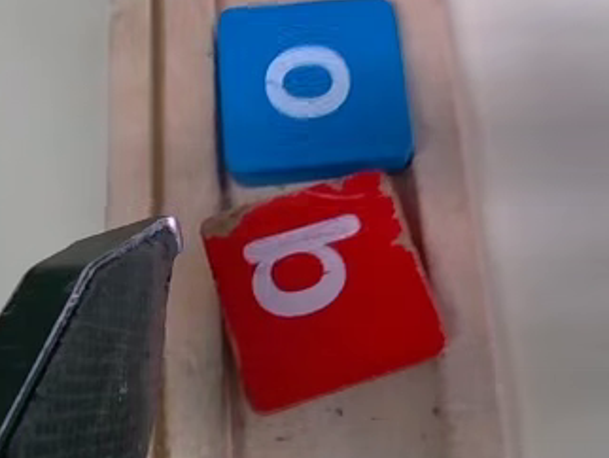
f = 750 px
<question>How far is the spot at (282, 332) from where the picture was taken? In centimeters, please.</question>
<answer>The depth is 11.7 centimeters.</answer>
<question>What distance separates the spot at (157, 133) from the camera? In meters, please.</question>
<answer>It's roughly 0.135 meters from the lens.</answer>
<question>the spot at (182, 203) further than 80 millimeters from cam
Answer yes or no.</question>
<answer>Yes.</answer>
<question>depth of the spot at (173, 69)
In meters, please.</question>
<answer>The depth is 0.137 meters.</answer>
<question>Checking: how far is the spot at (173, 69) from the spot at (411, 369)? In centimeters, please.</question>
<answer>It's about 6.8 centimeters.</answer>
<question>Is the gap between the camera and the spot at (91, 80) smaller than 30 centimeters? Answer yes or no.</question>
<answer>Yes.</answer>
